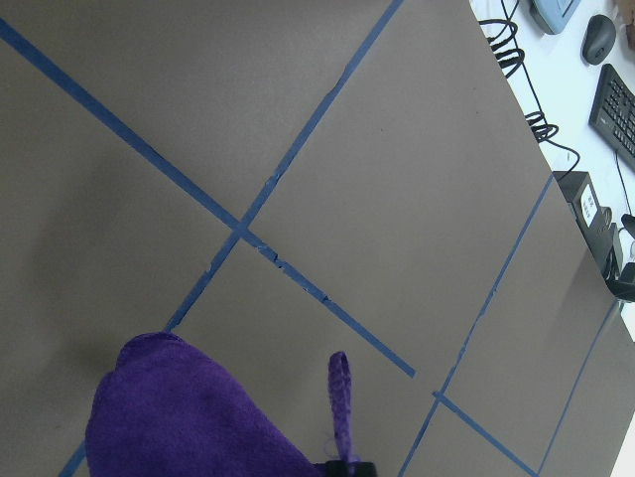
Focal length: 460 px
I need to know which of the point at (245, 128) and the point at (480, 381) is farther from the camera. The point at (480, 381)
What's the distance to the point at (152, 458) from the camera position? 23.1 cm
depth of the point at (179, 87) 36.6 cm
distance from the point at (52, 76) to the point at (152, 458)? 25.5 cm
